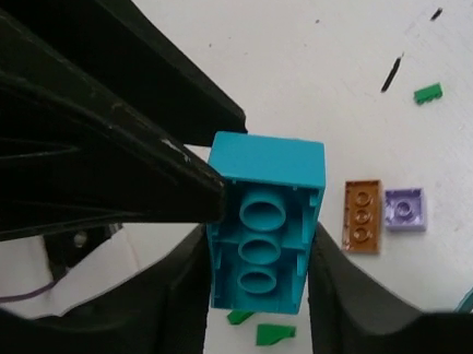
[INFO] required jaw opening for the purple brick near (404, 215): 32 millimetres
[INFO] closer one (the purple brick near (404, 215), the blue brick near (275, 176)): The blue brick
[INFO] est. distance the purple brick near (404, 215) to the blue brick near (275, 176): 261 millimetres
